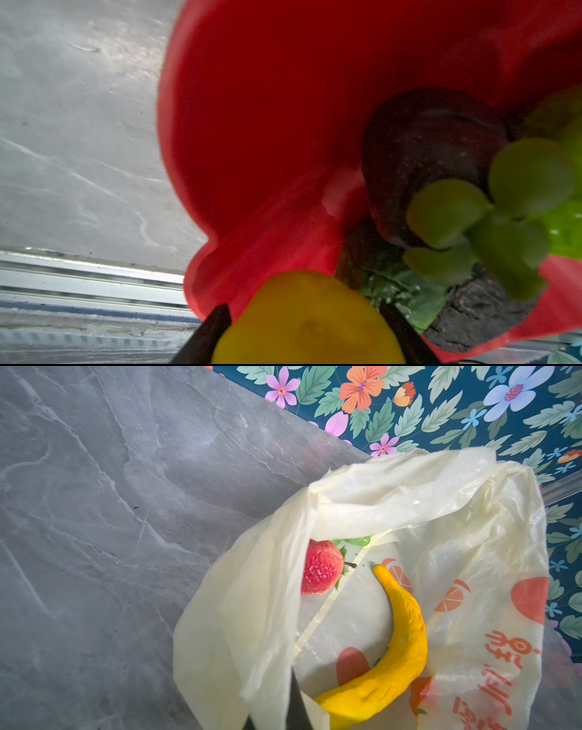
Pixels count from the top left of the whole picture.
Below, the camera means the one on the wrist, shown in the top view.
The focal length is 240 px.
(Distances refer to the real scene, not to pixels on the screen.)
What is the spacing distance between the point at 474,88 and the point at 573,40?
32 mm

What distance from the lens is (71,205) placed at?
0.421 feet

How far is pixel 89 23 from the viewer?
0.261ft

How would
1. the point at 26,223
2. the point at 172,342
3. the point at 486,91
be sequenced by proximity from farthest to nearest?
the point at 172,342 → the point at 26,223 → the point at 486,91

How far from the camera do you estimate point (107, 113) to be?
9.8cm

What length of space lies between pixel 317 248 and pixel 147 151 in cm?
10.0

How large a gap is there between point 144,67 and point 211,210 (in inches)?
2.32

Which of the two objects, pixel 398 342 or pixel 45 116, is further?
pixel 45 116

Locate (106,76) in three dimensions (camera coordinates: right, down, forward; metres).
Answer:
(-0.066, -0.036, 0.089)

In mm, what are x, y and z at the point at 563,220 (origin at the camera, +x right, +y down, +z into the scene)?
(89, 12, 74)

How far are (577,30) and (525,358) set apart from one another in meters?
0.439

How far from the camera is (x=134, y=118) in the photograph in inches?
3.92

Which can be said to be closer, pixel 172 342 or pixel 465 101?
pixel 465 101

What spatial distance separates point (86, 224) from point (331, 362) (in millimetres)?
146

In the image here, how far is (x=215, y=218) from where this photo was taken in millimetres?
69

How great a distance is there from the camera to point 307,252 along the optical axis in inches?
5.49

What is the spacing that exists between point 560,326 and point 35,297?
35.3 cm

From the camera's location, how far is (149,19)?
0.260 ft

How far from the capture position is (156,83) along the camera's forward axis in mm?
92

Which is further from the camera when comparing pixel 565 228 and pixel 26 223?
pixel 26 223

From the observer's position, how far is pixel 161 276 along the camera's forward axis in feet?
0.567

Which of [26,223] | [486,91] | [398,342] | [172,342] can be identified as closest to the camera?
[398,342]

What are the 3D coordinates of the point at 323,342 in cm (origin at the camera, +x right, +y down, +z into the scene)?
(0.9, 4.1, 6.6)
